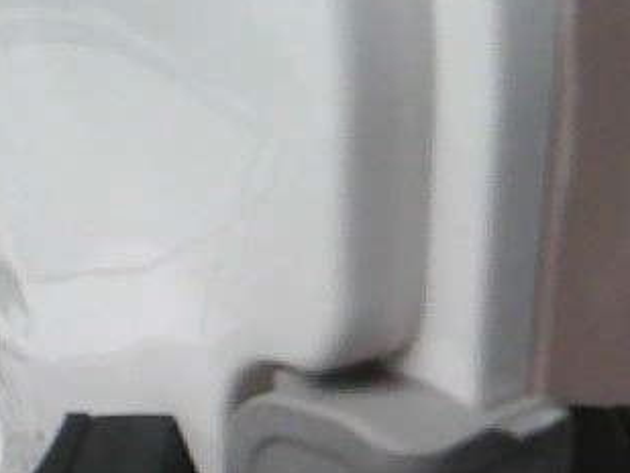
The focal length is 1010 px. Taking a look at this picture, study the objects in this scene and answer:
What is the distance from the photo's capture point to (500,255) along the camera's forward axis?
89 millimetres

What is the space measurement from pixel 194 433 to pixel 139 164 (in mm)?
31

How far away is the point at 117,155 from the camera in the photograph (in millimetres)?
117

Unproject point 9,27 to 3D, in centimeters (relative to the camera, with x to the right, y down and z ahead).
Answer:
(-3.8, -2.6, 12.5)

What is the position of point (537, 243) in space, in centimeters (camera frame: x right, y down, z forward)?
(2.0, 0.1, 9.0)

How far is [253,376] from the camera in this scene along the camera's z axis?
103mm

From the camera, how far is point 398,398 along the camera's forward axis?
93 millimetres

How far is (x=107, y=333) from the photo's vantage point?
0.434 feet

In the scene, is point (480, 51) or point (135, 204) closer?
point (480, 51)

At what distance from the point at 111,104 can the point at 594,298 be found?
0.186 ft

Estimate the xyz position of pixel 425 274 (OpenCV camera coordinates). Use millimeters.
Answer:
(10, 3, 93)

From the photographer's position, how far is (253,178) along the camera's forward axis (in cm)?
9.6

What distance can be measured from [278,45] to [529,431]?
41 mm

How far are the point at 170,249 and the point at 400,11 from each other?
0.146ft

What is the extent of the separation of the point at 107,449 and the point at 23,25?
54 mm

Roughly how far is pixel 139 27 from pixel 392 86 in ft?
0.110

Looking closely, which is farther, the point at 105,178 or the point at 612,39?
the point at 105,178

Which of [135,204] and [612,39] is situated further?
[135,204]

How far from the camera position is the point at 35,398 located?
170mm

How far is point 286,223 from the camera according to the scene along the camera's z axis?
0.094 metres

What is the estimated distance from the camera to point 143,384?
4.90 inches
